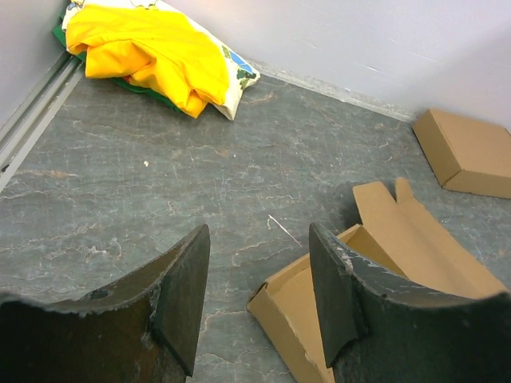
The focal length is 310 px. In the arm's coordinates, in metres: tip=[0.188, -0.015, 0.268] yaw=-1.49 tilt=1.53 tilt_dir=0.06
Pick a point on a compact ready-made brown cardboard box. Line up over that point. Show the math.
Compact ready-made brown cardboard box: pixel (398, 234)
Spot straight below the gripper: (181, 342)
Offset right in the picture ≈ 0.302 m
Offset up in the picture ≈ 0.160 m
Picture right, in the arm's axes = (cos(yaw), sin(yaw)) = (cos(-1.49), sin(-1.49)) = (0.081, -0.997)
Picture up, in the arm's axes = (-sin(yaw), cos(yaw)) = (0.997, 0.081)
Move = offset right × picture right + offset up × picture up = 0.302 × (0.081, -0.997) + 0.160 × (0.997, 0.081) = (0.184, -0.288) m
Goal = tip + move = (0.188, -0.015) + (0.184, -0.288) = (0.372, -0.303) m
Length of the move = √(0.184² + (-0.288)²) = 0.342 m
Already lined up (within 0.02 m)? 0.342 ≥ 0.02, so no
